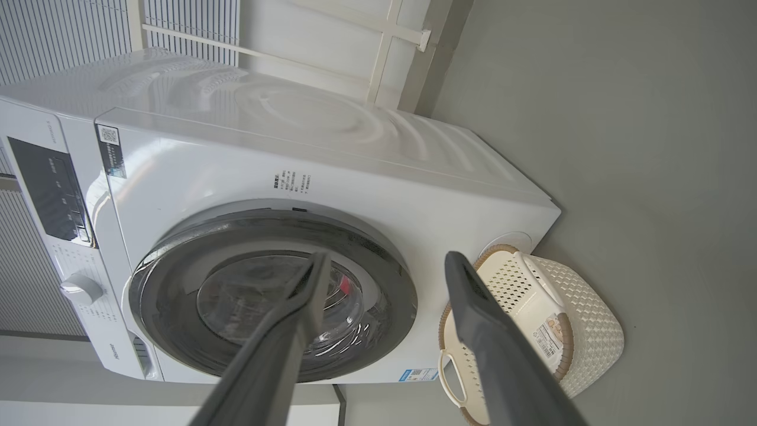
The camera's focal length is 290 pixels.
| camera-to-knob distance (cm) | 47 |
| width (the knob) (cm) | 6 |
